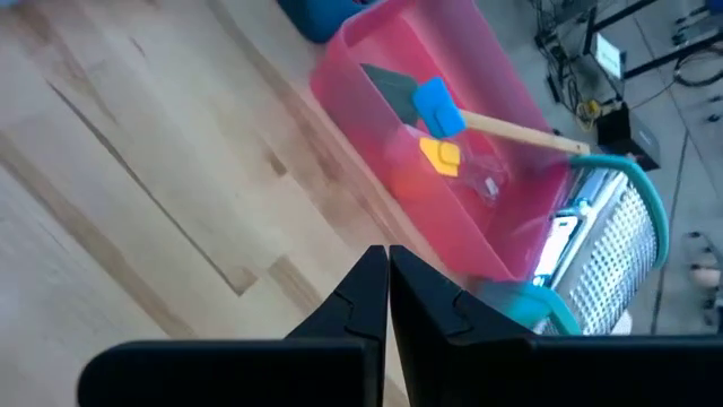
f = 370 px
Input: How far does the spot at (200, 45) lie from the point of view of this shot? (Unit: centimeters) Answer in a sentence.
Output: The distance from the camera to the spot at (200, 45) is 26.3 cm.
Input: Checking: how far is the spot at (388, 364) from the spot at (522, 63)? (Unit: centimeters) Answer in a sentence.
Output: The estimated distance from the spot at (522, 63) to the spot at (388, 364) is 245.6 cm.
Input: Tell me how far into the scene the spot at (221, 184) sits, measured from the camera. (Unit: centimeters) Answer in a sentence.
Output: Measured from the camera, the spot at (221, 184) is 25.2 cm away.
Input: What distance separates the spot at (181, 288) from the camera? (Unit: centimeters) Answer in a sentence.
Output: The spot at (181, 288) lies at roughly 22.4 cm from the camera.
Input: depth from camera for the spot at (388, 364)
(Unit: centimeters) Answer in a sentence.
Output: The distance between the lens and the spot at (388, 364) is 29.6 cm.
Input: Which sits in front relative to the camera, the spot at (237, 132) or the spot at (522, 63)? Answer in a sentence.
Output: In this photo, of the spot at (237, 132) and the spot at (522, 63), the one closer to the camera is the spot at (237, 132).
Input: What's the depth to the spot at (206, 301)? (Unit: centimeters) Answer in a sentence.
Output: The photo places the spot at (206, 301) at a depth of 23.0 cm.
